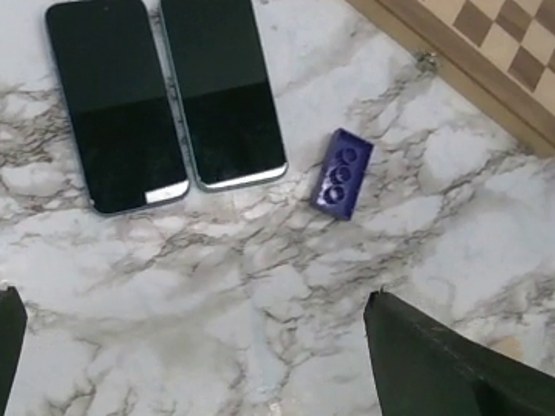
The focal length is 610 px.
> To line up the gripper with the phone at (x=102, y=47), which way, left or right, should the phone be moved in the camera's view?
right
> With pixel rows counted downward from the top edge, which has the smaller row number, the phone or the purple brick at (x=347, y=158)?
the phone
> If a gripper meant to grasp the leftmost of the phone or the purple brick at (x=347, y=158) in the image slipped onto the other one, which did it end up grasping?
the purple brick
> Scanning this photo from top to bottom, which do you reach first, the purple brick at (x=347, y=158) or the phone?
the phone
